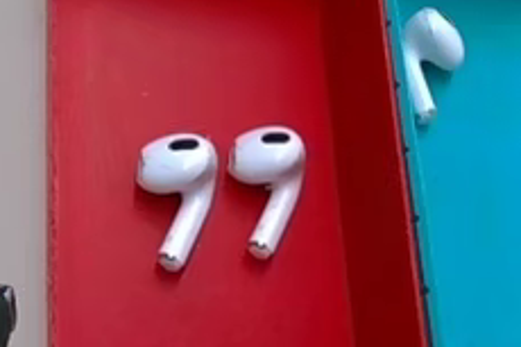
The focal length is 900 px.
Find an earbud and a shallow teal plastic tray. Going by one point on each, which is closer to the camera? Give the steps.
Earbud: pixel (180, 164), depth ≈ 20.1 cm
Shallow teal plastic tray: pixel (510, 252), depth ≈ 23.4 cm
Compare the depths: 20.1 < 23.4
Answer: earbud
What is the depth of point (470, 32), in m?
0.254
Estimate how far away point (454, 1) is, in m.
0.255
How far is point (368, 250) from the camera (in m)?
0.208
